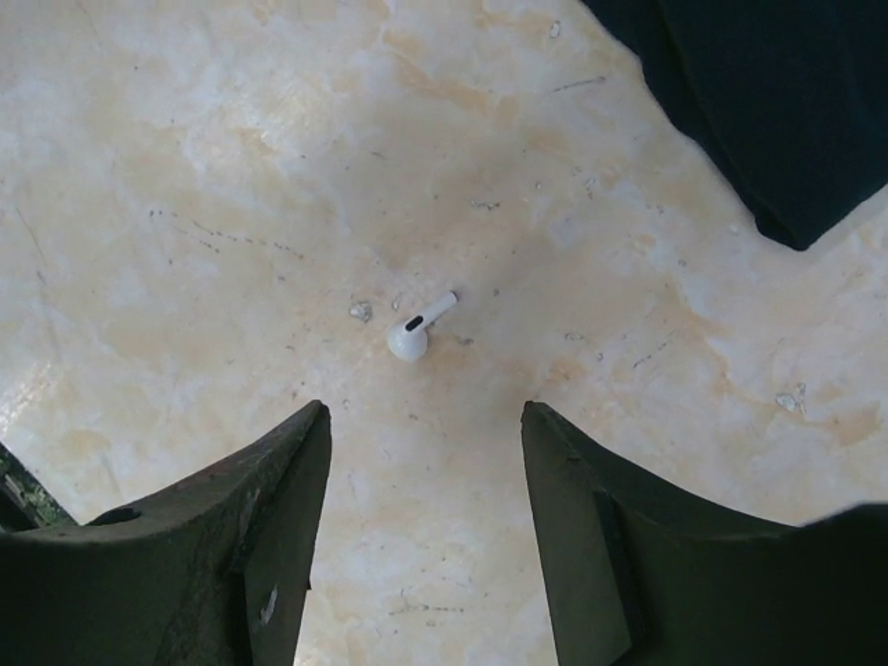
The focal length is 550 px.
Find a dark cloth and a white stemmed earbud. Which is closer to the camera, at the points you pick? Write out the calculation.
Dark cloth: at (774, 83), depth ≈ 16.7 cm
White stemmed earbud: at (408, 339), depth ≈ 21.7 cm
Compare the depths: 16.7 < 21.7
Closer: dark cloth
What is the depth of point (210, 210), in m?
0.222
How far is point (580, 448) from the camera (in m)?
0.107
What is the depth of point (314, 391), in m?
0.227
